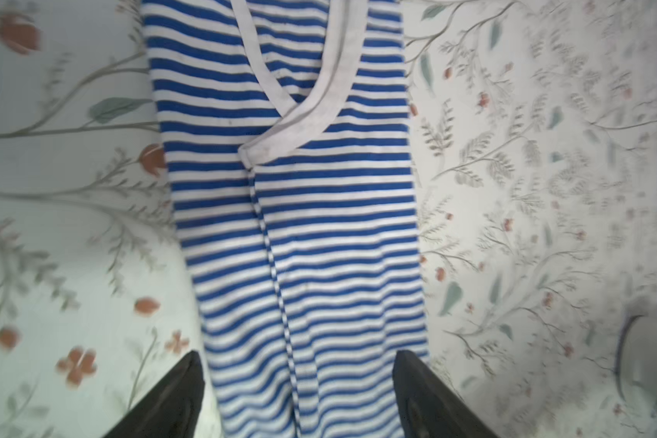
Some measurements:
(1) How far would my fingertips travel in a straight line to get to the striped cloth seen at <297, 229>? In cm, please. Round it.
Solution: 8
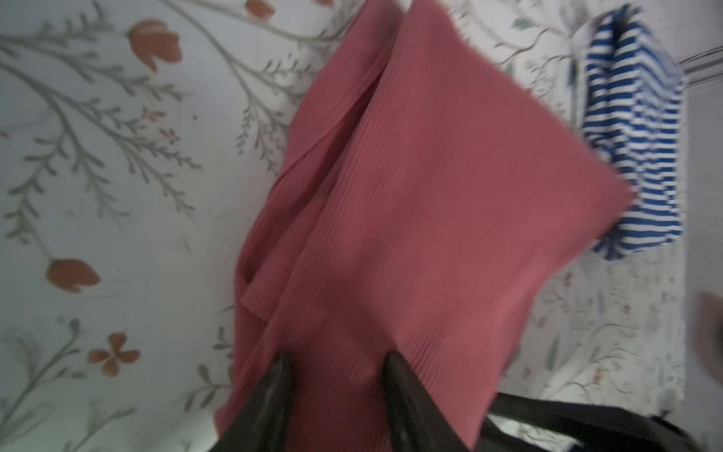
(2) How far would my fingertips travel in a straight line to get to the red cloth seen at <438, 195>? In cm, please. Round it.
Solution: 8
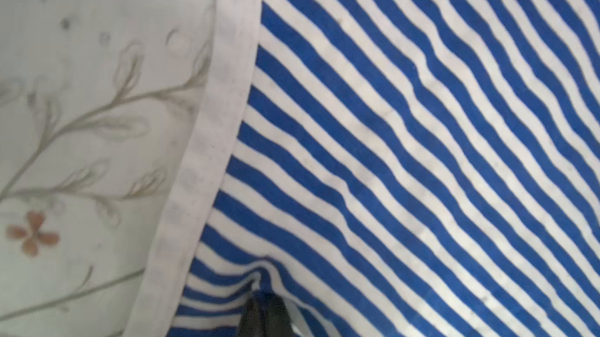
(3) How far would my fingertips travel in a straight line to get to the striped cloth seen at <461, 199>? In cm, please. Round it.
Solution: 8
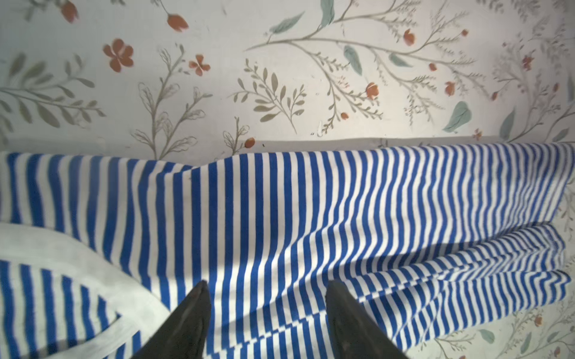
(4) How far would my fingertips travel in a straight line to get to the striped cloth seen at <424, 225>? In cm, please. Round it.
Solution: 13
